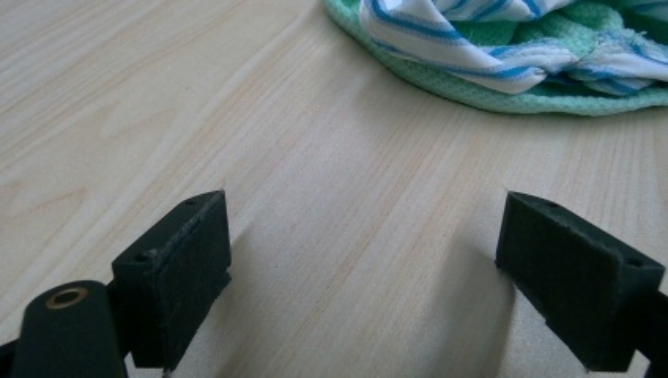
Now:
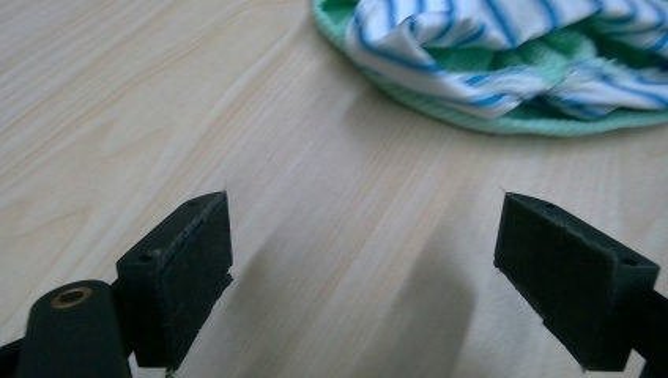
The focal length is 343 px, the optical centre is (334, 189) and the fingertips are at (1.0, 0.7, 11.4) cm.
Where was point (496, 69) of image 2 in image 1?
[518, 43]
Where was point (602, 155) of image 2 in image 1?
[635, 135]
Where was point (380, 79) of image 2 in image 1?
[394, 57]
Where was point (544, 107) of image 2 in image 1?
[569, 85]
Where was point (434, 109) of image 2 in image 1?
[451, 87]
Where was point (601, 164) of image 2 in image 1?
[633, 145]
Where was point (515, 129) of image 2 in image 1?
[540, 106]
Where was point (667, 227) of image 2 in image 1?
out of view
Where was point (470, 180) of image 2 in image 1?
[492, 161]
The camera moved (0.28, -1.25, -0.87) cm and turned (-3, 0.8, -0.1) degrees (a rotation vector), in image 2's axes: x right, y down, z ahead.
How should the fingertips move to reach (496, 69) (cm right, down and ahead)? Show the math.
Match in image 1: (518, 43)
Lens distortion: small
With the camera's turn undone = (518, 43) rotated by (3, -0.8, 0.1) degrees = (516, 23)
Parallax in y = 23 - 69 = -46 px
Pixels from centre = 23 - 189 = -166 px
Depth = (focal length × move down - pixels from centre × move ahead) / parallax = (343 × (-1.25) - (-166) × (-0.87)) / (-46) = (-428.75 - 144.42) / (-46) = -573.17 / (-46) = 12.5 cm
Right of the camera = (x - centre x) × depth / focal length = (496 - 334) × 12.5 / 343 = 5.9 cm
Down from the camera = (y - centre y) × depth / focal length = (69 - 189) × 12.5 / 343 = -4.4 cm
From the fingertips = (right, down, depth) - fingertips = (5.9, -4.4, 12.5) - (1.0, 0.7, 11.4) = (4.9, -5.1, 1.1) cm
Between the fingers? no
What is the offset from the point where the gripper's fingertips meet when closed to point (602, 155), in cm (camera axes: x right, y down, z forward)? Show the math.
Match in image 1: (635, 135)
Lens distortion: small
With the camera's turn undone = (635, 135) rotated by (3, -0.8, 0.1) degrees = (630, 118)
Parallax in y = 118 - 155 = -37 px
Pixels from centre = 118 - 189 = -71 px
Depth = (focal length × move down - pixels from centre × move ahead) / parallax = (343 × (-1.25) - (-71) × (-0.87)) / (-37) = (-428.75 - 61.77) / (-37) = -490.52 / (-37) = 13.3 cm
Right of the camera = (x - centre x) × depth / focal length = (602 - 334) × 13.3 / 343 = 10.4 cm
Down from the camera = (y - centre y) × depth / focal length = (155 - 189) × 13.3 / 343 = -1.3 cm
From the fingertips = (right, down, depth) - fingertips = (10.4, -1.3, 13.3) - (1.0, 0.7, 11.4) = (9.4, -2.0, 1.9) cm
Between the fingers? no
